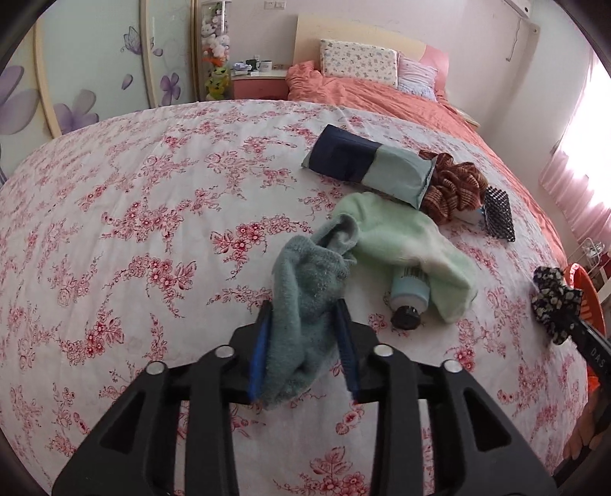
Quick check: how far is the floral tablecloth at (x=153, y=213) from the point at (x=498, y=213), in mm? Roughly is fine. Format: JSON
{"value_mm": 353}

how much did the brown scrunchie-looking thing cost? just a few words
can't tell from the photo

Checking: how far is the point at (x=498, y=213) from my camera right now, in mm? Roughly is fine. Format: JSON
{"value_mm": 205}

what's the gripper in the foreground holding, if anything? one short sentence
it's holding a grey-green piece of soft fabric between its jaws.

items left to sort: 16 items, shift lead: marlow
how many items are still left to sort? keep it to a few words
16 items

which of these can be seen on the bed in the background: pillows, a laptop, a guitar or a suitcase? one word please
pillows

